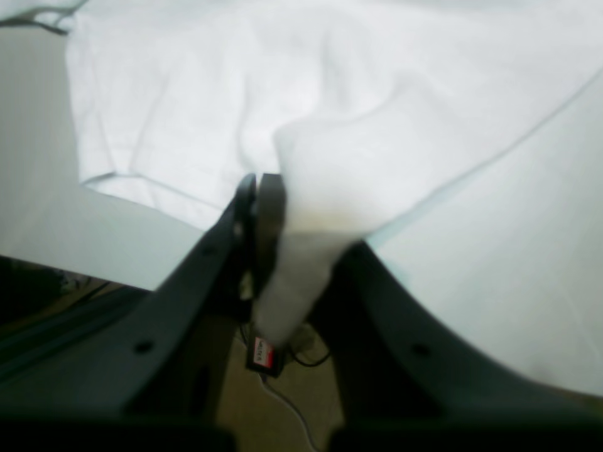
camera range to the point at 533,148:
11cm
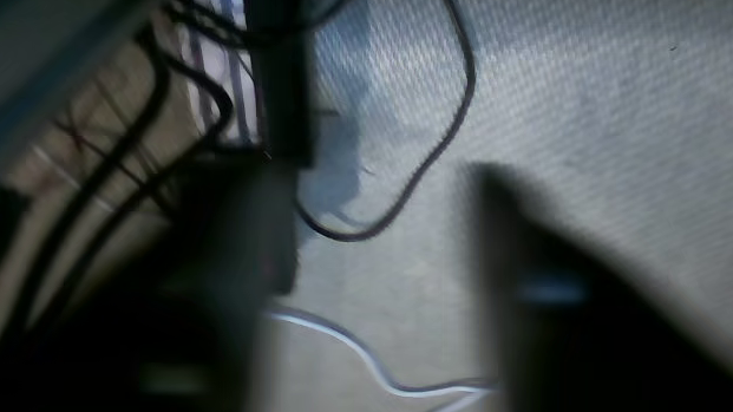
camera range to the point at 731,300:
70cm
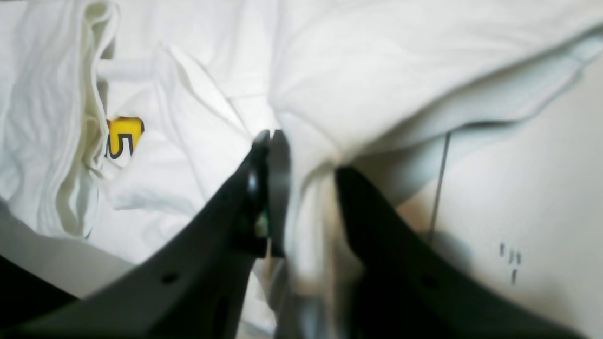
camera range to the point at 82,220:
22cm
